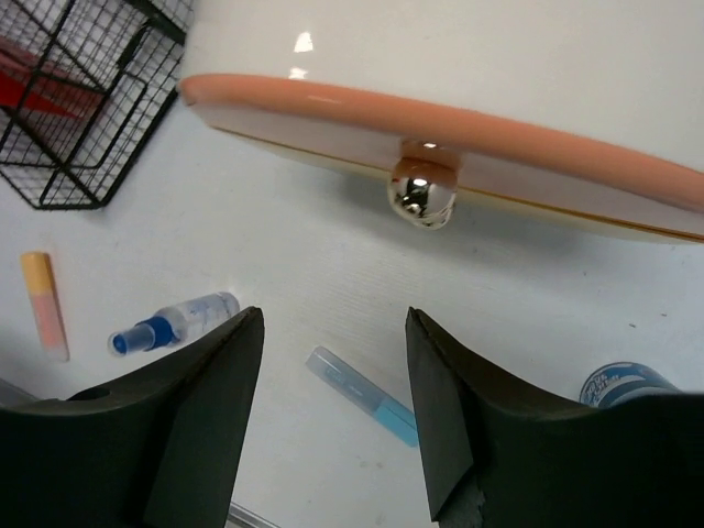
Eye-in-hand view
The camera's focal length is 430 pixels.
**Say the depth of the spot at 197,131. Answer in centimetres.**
39.2

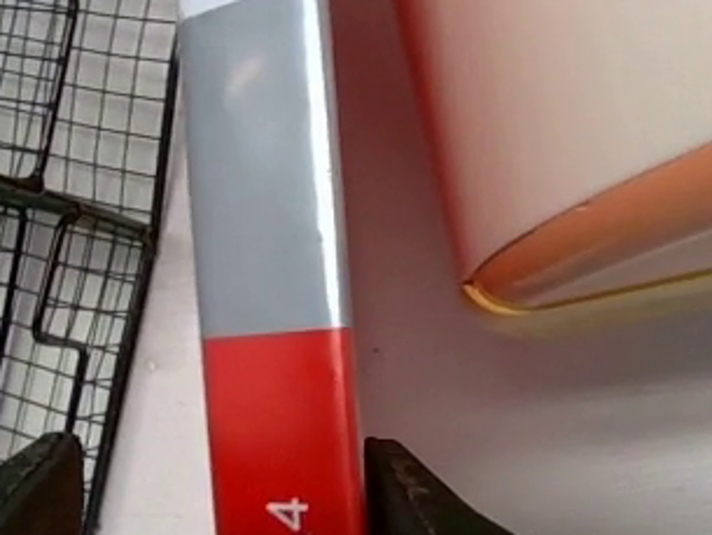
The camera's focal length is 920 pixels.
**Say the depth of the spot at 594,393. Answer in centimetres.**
32.1

